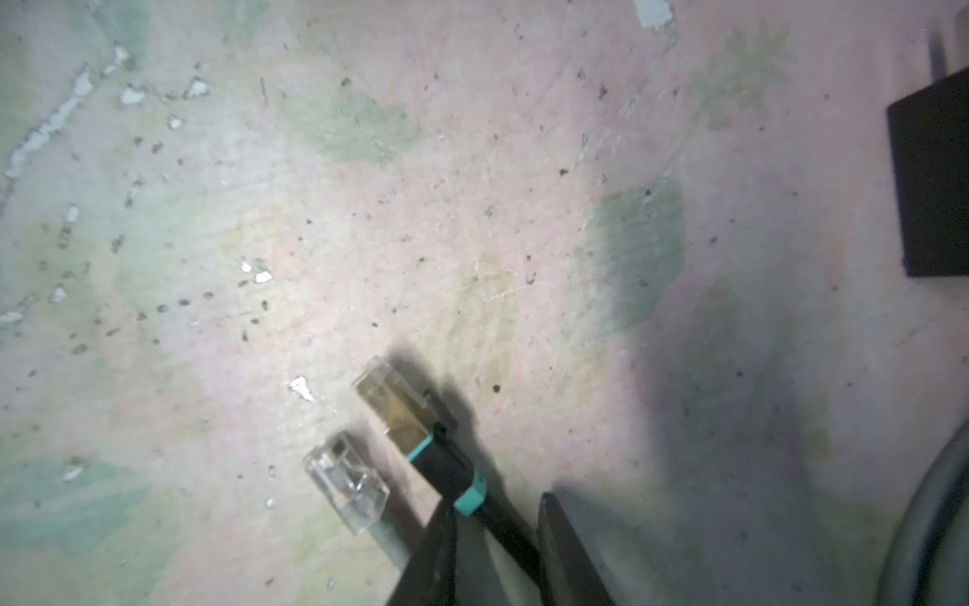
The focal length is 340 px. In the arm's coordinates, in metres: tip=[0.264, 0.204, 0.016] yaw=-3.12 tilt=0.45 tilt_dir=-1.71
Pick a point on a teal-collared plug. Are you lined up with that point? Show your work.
Teal-collared plug: pixel (399, 414)
Spot straight below the gripper: (489, 512)
Error right in the picture ≈ -0.022 m
Error up in the picture ≈ 0.027 m
Picture right, in the arm's axes = (cos(yaw), sin(yaw)) = (cos(-3.12), sin(-3.12)) = (-1.000, -0.022)
Picture up, in the arm's axes = (-sin(yaw), cos(yaw)) = (0.022, -1.000)
Move = error right × picture right + error up × picture up = -0.022 × (-1.000, -0.022) + 0.027 × (0.022, -1.000) = (0.023, -0.027) m
Goal = tip + move = (0.264, 0.204) + (0.023, -0.027) = (0.287, 0.177) m
Distance to move = √(0.023² + (-0.027)²) = 0.035 m
Lined up (within 0.02 m)? 0.035 ≥ 0.02, so no
